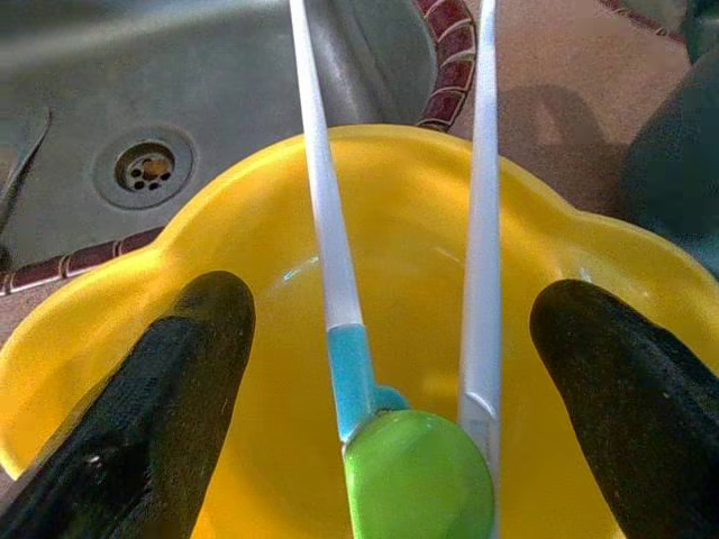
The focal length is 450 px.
Operator: How much is the width of the drain at (143, 168) in millimeters? Digits only.
Robot: 84
Operator: What's the 3D distance the drain at (143, 168) to the yellow bowl at (223, 230) in millimeters? Digits only.
Robot: 316
